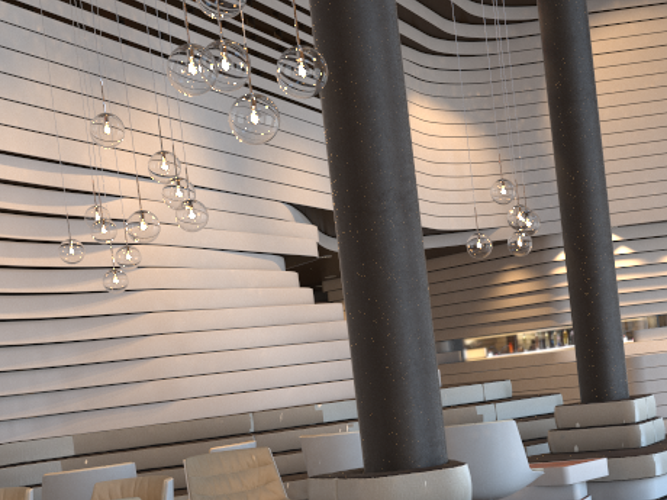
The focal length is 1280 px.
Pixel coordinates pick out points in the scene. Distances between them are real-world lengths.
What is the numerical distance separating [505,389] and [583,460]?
300cm

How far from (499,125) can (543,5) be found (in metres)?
7.96

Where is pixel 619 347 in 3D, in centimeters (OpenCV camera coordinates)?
(217, 73, 954)

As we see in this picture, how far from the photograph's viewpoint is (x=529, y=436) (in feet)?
35.7

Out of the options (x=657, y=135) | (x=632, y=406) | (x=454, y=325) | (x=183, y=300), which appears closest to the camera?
(x=632, y=406)

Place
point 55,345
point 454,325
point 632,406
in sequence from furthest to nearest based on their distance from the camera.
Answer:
point 454,325 → point 55,345 → point 632,406

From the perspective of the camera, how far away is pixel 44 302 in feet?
32.2

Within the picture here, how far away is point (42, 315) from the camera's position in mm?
9771

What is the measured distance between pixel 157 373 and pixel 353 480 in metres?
5.27

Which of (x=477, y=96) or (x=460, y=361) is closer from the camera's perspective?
(x=477, y=96)

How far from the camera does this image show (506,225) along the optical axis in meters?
17.6

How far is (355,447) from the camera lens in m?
8.38

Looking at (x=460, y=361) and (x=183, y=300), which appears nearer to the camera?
(x=183, y=300)

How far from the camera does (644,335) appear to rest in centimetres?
1830

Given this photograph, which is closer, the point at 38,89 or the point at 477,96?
the point at 38,89

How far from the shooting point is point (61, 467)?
32.9 ft

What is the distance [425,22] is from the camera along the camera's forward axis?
54.4ft

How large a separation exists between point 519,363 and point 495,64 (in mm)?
4350

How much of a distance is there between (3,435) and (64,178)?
1.99 meters

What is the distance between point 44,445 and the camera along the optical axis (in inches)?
394

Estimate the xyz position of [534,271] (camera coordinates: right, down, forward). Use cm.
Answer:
(286, 30, 1813)

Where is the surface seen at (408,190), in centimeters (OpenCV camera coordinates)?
(32, -25, 558)

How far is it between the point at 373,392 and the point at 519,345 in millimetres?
14027
